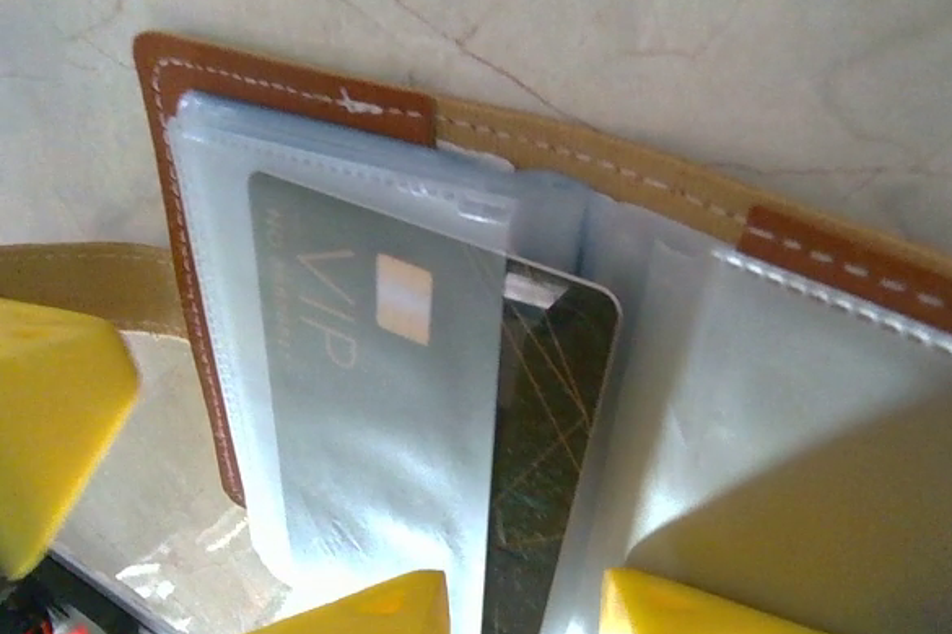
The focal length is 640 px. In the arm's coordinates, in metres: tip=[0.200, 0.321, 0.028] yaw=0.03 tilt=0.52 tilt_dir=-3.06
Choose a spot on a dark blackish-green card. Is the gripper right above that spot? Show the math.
Dark blackish-green card: at (550, 486)
Where the gripper would land: (534, 586)
Offset right in the picture ≈ 0.003 m
Offset up in the picture ≈ 0.020 m
Picture right, in the arm's axes = (cos(yaw), sin(yaw)) = (cos(0.03), sin(0.03)) = (1.000, 0.030)
Picture up, in the arm's axes = (-sin(yaw), cos(yaw)) = (-0.030, 1.000)
Move = offset right × picture right + offset up × picture up = 0.003 × (1.000, 0.030) + 0.020 × (-0.030, 1.000) = (0.002, 0.020) m
Goal = tip + move = (0.200, 0.321) + (0.002, 0.020) = (0.202, 0.341) m
Distance to move = √(0.002² + 0.020²) = 0.02010 m
Lined up (within 0.02 m)? 0.02010 ≥ 0.02, so no
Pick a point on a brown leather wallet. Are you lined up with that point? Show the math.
Brown leather wallet: at (170, 184)
Where the gripper would land: (534, 586)
Offset right in the picture ≈ -0.075 m
Offset up in the picture ≈ 0.051 m
Picture right, in the arm's axes = (cos(yaw), sin(yaw)) = (cos(0.03), sin(0.03)) = (1.000, 0.030)
Picture up, in the arm's axes = (-sin(yaw), cos(yaw)) = (-0.030, 1.000)
Move = offset right × picture right + offset up × picture up = -0.075 × (1.000, 0.030) + 0.051 × (-0.030, 1.000) = (-0.077, 0.049) m
Goal = tip + move = (0.200, 0.321) + (-0.077, 0.049) = (0.123, 0.370) m
Distance to move = √((-0.077)² + 0.049²) = 0.091 m
Lined up (within 0.02 m)? 0.091 ≥ 0.02, so no
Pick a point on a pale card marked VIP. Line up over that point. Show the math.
Pale card marked VIP: at (345, 368)
Where the gripper would land: (534, 586)
Offset right in the picture ≈ -0.032 m
Offset up in the picture ≈ 0.029 m
Picture right, in the arm's axes = (cos(yaw), sin(yaw)) = (cos(0.03), sin(0.03)) = (1.000, 0.030)
Picture up, in the arm's axes = (-sin(yaw), cos(yaw)) = (-0.030, 1.000)
Move = offset right × picture right + offset up × picture up = -0.032 × (1.000, 0.030) + 0.029 × (-0.030, 1.000) = (-0.033, 0.028) m
Goal = tip + move = (0.200, 0.321) + (-0.033, 0.028) = (0.167, 0.349) m
Distance to move = √((-0.033)² + 0.028²) = 0.043 m
Lined up before the move (within 0.02 m)? 0.043 ≥ 0.02, so no
